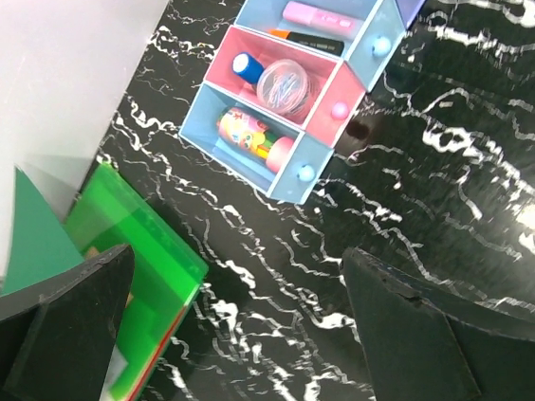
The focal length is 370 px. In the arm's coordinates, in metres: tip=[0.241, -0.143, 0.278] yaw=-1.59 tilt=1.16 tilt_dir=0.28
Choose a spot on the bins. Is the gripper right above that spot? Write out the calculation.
Bins: pixel (307, 88)
Going straight down, the gripper lands at: (391, 271)
Gap right in the picture ≈ -0.065 m
Gap up in the picture ≈ 0.197 m
Picture right, in the arm's axes = (cos(yaw), sin(yaw)) = (cos(-1.59), sin(-1.59)) = (-0.019, -1.000)
Picture up, in the arm's axes = (-sin(yaw), cos(yaw)) = (1.000, -0.019)
Move = gap right * picture right + gap up * picture up = -0.065 * (-0.019, -1.000) + 0.197 * (1.000, -0.019) = (0.198, 0.061) m
New position = tip + move = (0.241, -0.143) + (0.198, 0.061) = (0.439, -0.082) m
Distance to move = sqrt(0.198^2 + 0.061^2) = 0.207 m
Lined up (within 0.02 m)? 0.207 >= 0.02, so no
